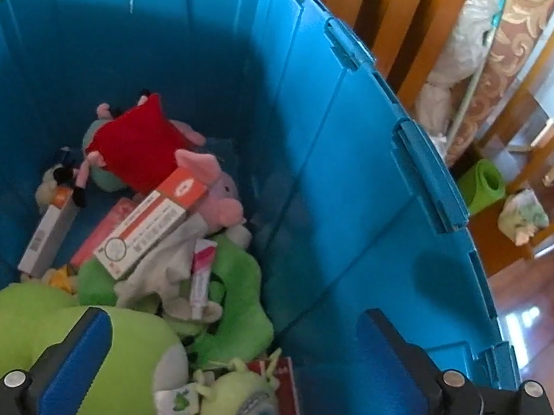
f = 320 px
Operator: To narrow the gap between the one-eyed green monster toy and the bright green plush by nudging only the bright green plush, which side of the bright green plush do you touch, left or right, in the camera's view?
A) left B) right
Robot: A) left
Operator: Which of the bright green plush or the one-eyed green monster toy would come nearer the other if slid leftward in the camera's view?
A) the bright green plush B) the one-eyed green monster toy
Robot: B) the one-eyed green monster toy
